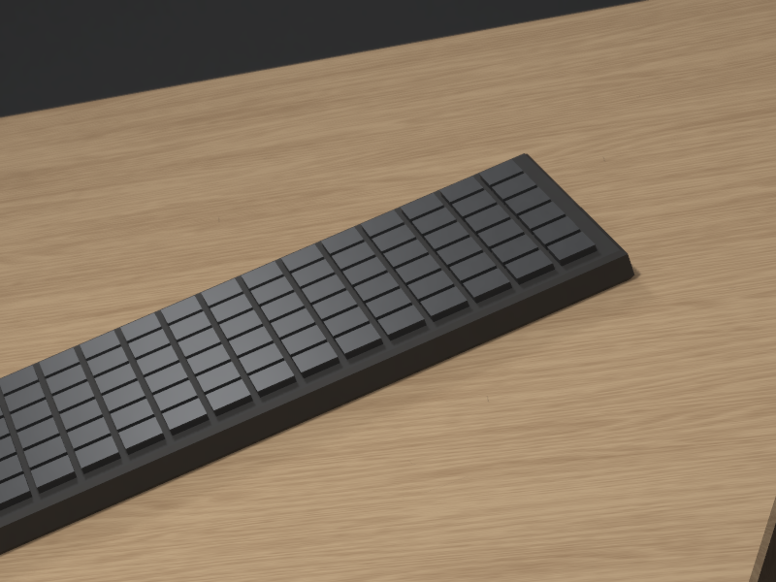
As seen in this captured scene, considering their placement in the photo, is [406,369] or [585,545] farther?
[406,369]

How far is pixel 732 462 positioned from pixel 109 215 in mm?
472

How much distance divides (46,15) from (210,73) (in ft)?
1.644

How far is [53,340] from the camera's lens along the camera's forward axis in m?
1.246

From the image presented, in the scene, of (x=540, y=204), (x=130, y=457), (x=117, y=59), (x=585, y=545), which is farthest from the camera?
(x=117, y=59)

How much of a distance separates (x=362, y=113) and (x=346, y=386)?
293 millimetres

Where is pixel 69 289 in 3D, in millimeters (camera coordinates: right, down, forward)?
(-149, -1, 1291)

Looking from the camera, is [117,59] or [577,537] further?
[117,59]

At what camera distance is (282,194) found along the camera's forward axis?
130.8cm

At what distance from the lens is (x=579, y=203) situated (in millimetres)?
1194

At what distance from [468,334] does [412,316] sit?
0.025m

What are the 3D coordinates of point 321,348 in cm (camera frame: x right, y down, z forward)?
(-2.7, 2.3, 111.4)

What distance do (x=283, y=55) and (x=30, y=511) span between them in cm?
236.0

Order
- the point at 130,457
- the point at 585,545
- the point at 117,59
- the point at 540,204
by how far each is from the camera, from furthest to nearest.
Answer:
the point at 117,59 > the point at 540,204 > the point at 130,457 > the point at 585,545

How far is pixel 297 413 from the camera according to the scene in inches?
43.17

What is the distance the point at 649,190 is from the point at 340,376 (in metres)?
0.175

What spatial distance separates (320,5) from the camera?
3.528 meters

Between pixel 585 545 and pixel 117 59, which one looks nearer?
pixel 585 545

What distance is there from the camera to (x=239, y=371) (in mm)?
1126

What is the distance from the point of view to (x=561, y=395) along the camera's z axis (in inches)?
41.43

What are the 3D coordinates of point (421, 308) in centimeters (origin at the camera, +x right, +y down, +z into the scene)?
(1.4, 0.7, 112.3)

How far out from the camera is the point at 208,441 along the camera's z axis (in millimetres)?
1090

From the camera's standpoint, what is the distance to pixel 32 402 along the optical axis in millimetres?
1158
